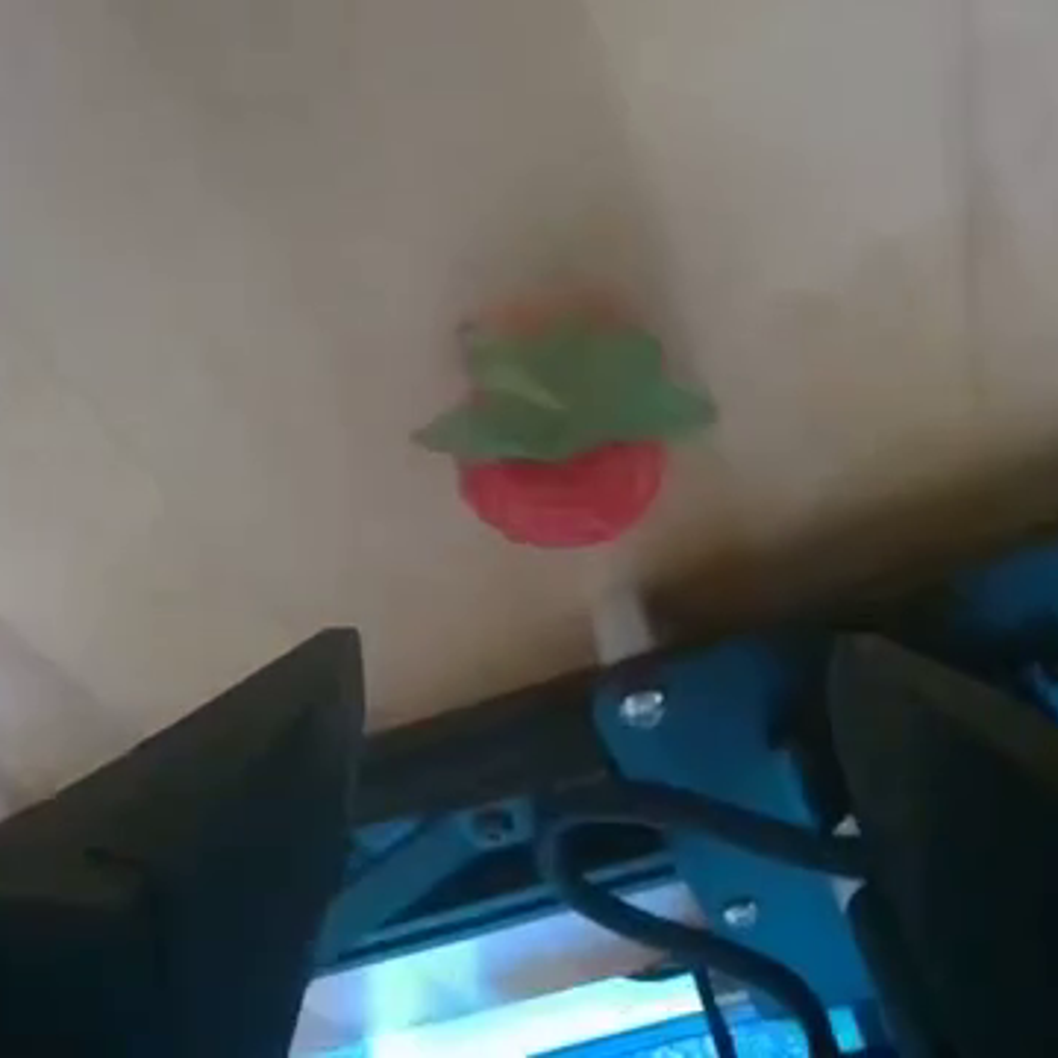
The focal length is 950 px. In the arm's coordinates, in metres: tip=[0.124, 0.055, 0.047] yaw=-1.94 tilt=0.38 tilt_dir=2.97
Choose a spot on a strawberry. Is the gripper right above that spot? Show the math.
Strawberry: at (562, 436)
Where the gripper would land: (560, 384)
Error right in the image ~ 0.001 m
Error up in the image ~ -0.007 m
Image right, in the arm's axes = (cos(yaw), sin(yaw)) = (cos(-1.94), sin(-1.94)) = (-0.361, -0.933)
Image up, in the arm's axes = (-sin(yaw), cos(yaw)) = (0.933, -0.361)
Move = error right * image right + error up * image up = 0.001 * (-0.361, -0.933) + (-0.007) * (0.933, -0.361) = (-0.007, 0.002) m
Target = tip + move = (0.124, 0.055) + (-0.007, 0.002) = (0.117, 0.057) m
Distance to move = sqrt((-0.007)**2 + 0.002**2) = 0.007 m
Lined up (within 0.02 m)? 0.007 < 0.02, so yes
